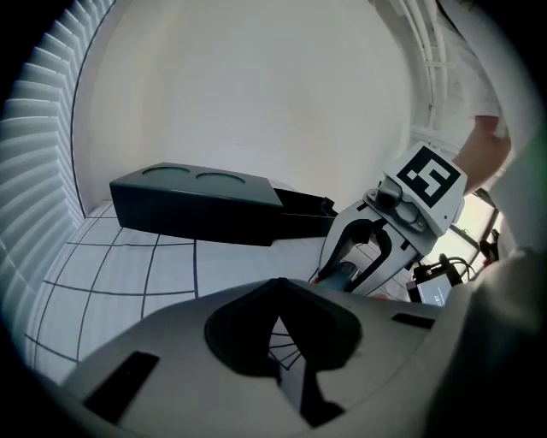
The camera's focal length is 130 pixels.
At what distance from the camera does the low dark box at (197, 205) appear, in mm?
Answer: I'd say 137 mm.
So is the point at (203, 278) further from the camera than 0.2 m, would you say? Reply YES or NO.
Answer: NO.
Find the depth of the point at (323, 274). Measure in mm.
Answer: Depth: 144 mm.
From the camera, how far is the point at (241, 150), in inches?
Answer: About 18.2 in.
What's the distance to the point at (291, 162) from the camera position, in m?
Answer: 0.596 m from the camera.
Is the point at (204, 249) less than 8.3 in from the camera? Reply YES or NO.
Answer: YES.
